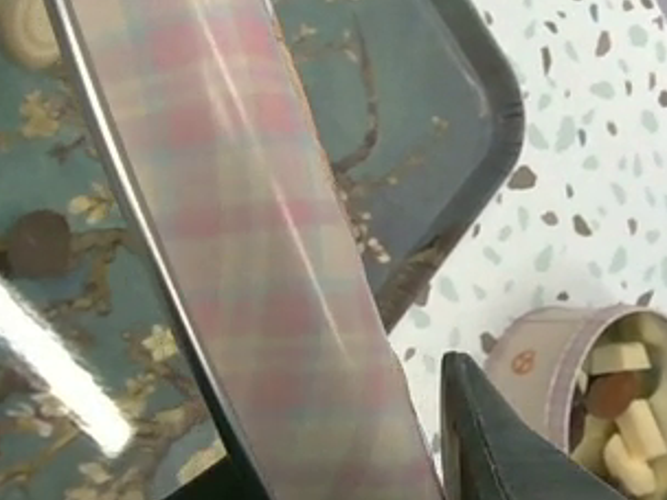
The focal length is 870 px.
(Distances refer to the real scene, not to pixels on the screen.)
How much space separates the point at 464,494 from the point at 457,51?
404 mm

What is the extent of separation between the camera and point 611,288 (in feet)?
1.788

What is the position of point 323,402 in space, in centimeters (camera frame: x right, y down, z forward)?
(-0.1, 1.3, 7.6)

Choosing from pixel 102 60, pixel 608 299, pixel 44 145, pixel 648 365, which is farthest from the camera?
pixel 608 299

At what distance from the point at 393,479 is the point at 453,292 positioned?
39.3cm

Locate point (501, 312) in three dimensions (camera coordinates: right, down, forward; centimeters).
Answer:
(9.6, 3.6, 48.7)

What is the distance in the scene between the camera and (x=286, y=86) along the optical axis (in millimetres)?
76

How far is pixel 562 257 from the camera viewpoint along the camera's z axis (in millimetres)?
520

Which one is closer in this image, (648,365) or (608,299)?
(648,365)

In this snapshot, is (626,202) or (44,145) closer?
(44,145)

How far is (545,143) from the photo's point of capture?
1.692 ft

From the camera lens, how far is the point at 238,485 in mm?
88

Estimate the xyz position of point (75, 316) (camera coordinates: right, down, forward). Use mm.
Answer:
(-100, 26, 344)

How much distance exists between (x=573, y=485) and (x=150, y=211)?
0.049 m

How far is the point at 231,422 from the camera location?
2.96 inches

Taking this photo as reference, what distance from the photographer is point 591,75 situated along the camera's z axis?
544mm

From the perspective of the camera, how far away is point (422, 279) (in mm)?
432

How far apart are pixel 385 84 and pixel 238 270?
381 mm

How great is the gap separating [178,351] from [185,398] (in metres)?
0.020

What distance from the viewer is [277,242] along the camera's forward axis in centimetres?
7.2

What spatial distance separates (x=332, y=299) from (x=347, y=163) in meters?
0.352

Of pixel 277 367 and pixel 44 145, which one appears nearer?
pixel 277 367

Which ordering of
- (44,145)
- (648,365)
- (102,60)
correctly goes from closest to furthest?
(102,60) → (44,145) → (648,365)
